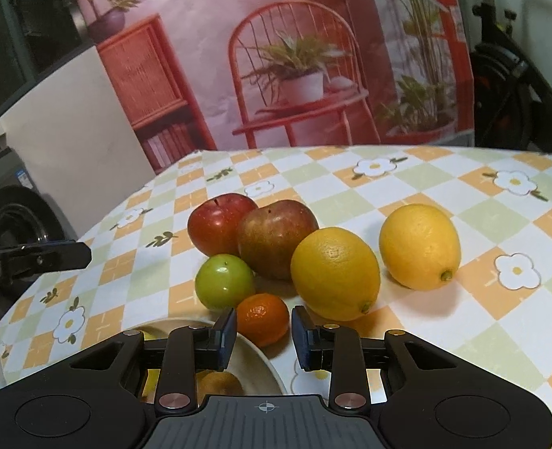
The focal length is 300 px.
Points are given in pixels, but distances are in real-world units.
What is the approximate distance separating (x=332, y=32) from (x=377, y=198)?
74.2 cm

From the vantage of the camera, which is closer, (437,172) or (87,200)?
(437,172)

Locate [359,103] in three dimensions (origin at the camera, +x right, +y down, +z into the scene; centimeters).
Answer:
(27.8, -40.2, 91.3)

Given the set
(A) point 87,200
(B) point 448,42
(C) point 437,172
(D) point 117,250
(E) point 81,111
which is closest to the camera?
(C) point 437,172

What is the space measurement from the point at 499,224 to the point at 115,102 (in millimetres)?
1239

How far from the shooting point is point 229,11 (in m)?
0.69

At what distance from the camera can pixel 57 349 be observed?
0.25 metres

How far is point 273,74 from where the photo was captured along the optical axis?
81.8 cm

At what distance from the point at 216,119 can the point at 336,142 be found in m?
0.40

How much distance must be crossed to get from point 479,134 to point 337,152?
3.459 feet

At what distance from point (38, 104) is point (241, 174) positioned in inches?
44.44

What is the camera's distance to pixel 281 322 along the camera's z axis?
0.609 ft

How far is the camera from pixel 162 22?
26.09 inches

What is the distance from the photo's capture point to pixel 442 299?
0.589 feet

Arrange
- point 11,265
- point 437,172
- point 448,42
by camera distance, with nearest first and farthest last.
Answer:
1. point 11,265
2. point 437,172
3. point 448,42

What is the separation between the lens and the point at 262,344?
7.22 inches

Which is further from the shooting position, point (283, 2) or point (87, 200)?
point (87, 200)

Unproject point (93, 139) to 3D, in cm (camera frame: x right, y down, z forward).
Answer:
(-75.0, -36.4, 104.3)

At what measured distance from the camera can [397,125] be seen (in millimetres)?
974

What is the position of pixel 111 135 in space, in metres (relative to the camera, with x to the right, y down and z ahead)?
(-0.665, -0.373, 1.056)

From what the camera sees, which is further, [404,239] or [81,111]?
[81,111]

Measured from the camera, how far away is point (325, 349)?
0.10 m

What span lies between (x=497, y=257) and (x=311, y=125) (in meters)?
0.81
